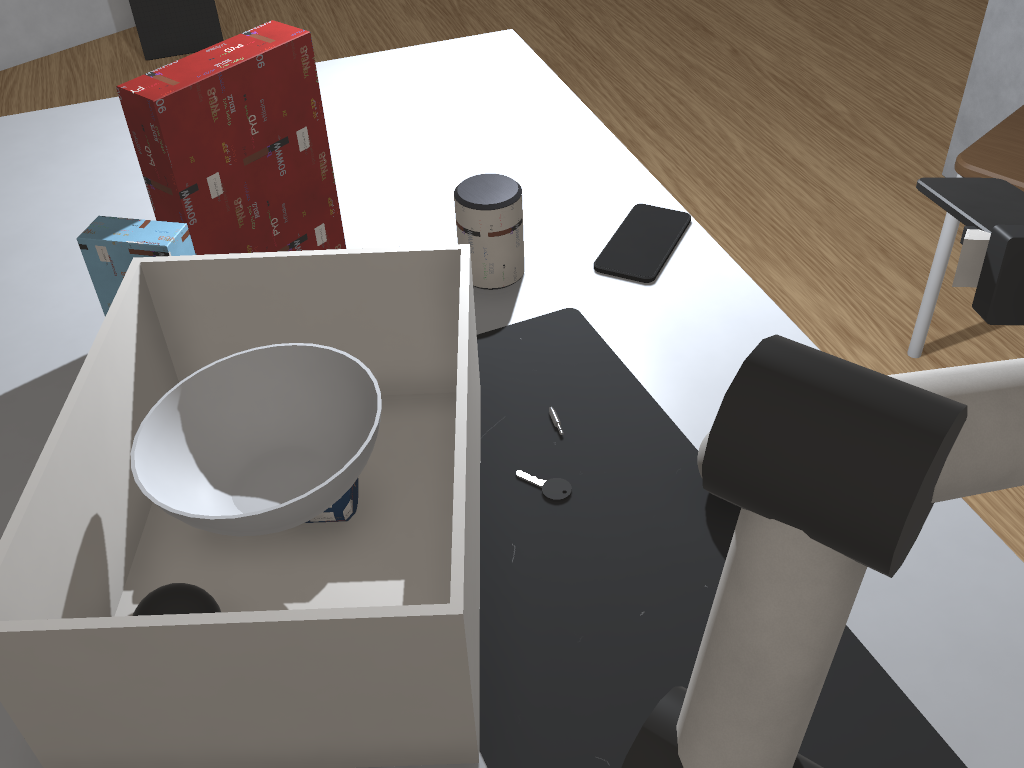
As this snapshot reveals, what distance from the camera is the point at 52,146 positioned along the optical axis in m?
1.448

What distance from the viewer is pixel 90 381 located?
2.574ft

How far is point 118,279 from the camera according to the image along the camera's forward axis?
950mm

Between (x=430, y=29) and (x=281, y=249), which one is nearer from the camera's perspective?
(x=281, y=249)

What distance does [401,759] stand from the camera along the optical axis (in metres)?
0.704

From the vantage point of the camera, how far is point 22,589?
2.185 ft

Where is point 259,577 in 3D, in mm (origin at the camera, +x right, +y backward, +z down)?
(-208, -837, 159)

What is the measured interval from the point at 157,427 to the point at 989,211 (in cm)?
65.4

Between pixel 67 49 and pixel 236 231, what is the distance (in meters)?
3.075

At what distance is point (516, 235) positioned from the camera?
110.9 centimetres

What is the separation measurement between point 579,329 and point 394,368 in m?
0.214

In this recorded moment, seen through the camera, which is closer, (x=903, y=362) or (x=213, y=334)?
(x=213, y=334)

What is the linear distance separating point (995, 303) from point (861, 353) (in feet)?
5.289

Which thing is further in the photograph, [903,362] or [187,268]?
[903,362]

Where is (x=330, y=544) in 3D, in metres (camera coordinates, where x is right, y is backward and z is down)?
(-0.154, -0.862, 0.136)

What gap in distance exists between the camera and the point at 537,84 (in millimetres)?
1548

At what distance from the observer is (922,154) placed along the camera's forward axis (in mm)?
2837
